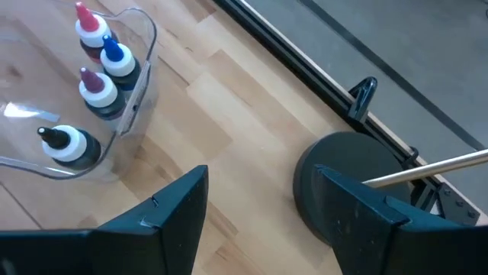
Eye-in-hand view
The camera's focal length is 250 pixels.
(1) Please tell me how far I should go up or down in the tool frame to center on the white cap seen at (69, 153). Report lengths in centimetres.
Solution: It's 2.5 centimetres down.
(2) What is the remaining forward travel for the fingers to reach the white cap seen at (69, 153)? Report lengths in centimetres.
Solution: Roughly 8.0 centimetres.
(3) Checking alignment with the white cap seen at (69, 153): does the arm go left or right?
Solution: The answer is left.
